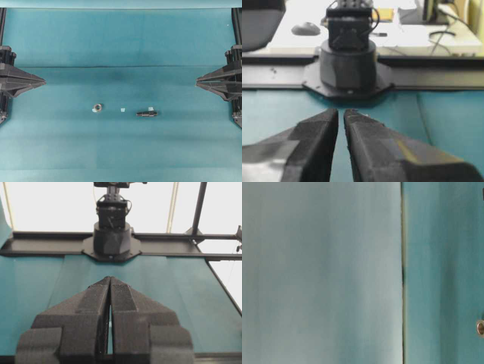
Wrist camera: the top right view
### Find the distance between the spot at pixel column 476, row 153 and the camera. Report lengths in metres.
about 0.581m

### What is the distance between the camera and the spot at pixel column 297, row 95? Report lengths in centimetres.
about 72.1cm

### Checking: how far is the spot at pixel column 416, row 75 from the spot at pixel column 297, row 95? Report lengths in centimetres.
about 26.0cm

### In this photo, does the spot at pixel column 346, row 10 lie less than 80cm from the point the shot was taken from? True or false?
true

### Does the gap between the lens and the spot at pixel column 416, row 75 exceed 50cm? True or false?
true

